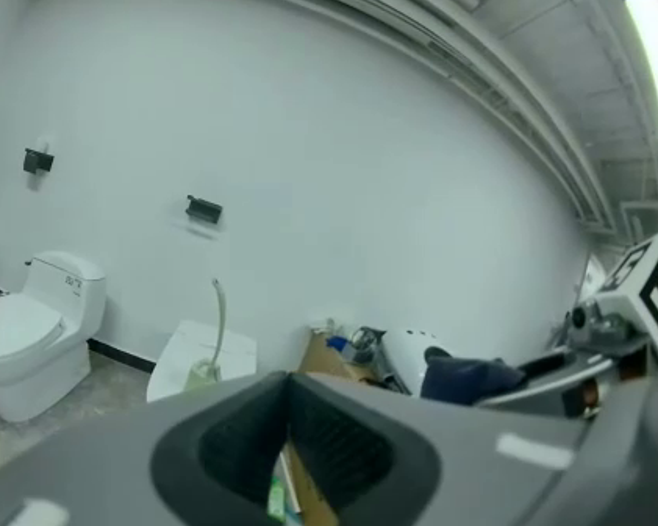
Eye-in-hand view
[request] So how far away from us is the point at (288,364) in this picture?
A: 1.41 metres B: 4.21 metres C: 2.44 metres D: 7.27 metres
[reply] A
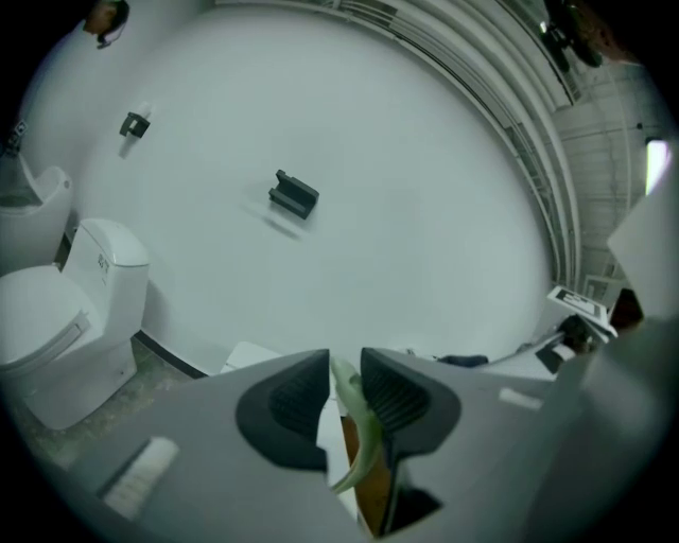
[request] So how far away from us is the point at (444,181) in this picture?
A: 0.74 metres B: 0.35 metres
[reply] A
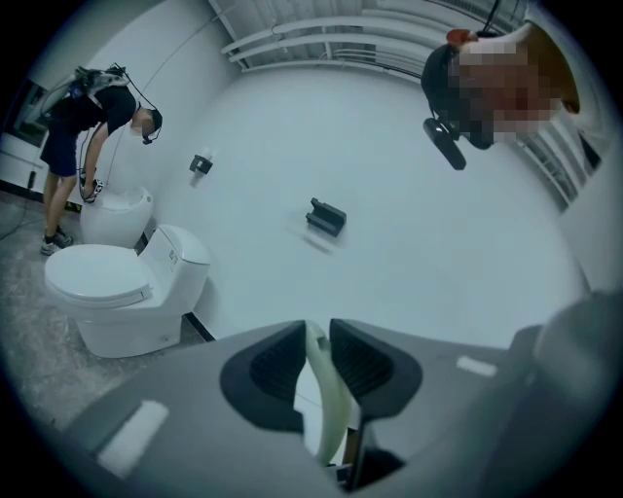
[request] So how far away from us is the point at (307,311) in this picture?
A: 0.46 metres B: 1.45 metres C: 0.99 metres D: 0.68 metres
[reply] D
